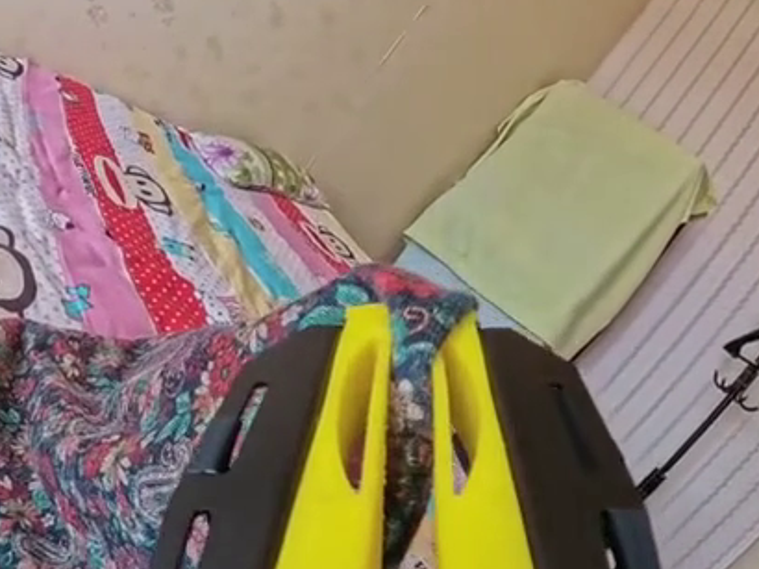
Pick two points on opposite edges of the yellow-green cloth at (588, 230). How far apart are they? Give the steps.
Physical span ≈ 82.5 cm
Opposite edges: (491, 144), (643, 280)
Apparent span = √((643 - 491)² + (280 - 144)²) = 204 px
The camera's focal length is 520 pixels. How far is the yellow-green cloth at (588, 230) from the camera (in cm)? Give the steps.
Depth = focal length × physical span / apparent span = 520 × 82.5 / 204 = 210.3 cm
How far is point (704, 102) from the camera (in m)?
1.952
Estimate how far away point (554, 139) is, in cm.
200.7
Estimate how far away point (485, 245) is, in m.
2.065
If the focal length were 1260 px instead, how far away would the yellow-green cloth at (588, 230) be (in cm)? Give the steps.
Depth = focal length × physical span / apparent span = 1260 × 82.5 / 204 = 509.6 cm
